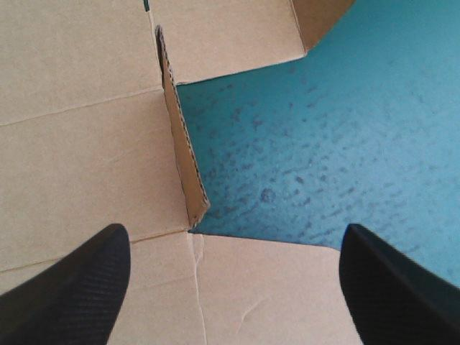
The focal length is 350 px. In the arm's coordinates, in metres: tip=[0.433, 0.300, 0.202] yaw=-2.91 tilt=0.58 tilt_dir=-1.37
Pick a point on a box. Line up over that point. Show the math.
Box: at (96, 151)
Spot straight below the gripper: (226, 242)
Error right in the image ≈ -0.091 m
Error up in the image ≈ 0.059 m
Image right, in the arm's axes = (cos(yaw), sin(yaw)) = (cos(-2.91), sin(-2.91)) = (-0.973, -0.230)
Image up, in the arm's axes = (-sin(yaw), cos(yaw)) = (0.230, -0.973)
Move = error right × image right + error up × image up = -0.091 × (-0.973, -0.230) + 0.059 × (0.230, -0.973) = (0.102, -0.036) m
Goal = tip + move = (0.433, 0.300) + (0.102, -0.036) = (0.535, 0.264) m
Distance to move = √(0.102² + (-0.036)²) = 0.108 m
Lined up before moving (within 0.02 m)? 0.108 ≥ 0.02, so no
